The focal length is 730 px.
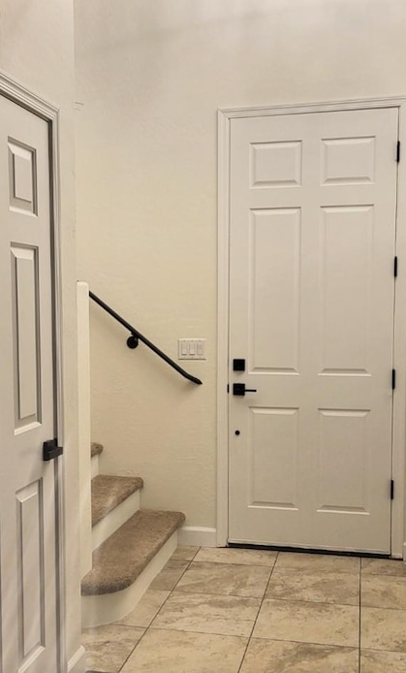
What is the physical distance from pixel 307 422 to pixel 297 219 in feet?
3.51

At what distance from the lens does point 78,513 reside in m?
2.64

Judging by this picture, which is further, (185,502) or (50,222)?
(185,502)

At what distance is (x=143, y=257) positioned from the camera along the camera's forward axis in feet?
13.3

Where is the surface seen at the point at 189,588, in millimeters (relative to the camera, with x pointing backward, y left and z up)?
(-3449, 64, -1192)

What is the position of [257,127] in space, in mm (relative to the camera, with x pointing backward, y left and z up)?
(-3888, -284, 1094)

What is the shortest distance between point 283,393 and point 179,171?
1320mm

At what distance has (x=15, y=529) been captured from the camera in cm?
214

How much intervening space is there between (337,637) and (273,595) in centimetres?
48

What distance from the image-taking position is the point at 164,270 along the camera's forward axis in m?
4.04

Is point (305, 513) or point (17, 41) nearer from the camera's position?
point (17, 41)

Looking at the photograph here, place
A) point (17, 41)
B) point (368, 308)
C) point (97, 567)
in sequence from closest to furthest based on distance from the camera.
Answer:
point (17, 41), point (97, 567), point (368, 308)

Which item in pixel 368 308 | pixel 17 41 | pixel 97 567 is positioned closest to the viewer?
pixel 17 41

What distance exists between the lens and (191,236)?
3992mm

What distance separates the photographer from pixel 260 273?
3.92m

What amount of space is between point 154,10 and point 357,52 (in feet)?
3.65

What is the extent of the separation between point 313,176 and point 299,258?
42 centimetres

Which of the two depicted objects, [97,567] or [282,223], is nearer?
[97,567]

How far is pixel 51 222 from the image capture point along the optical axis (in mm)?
2373

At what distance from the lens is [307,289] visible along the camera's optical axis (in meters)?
3.87

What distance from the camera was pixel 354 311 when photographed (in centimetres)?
382

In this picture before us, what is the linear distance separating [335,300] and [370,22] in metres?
1.39

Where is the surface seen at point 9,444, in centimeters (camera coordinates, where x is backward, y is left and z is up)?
(-210, 56, -31)
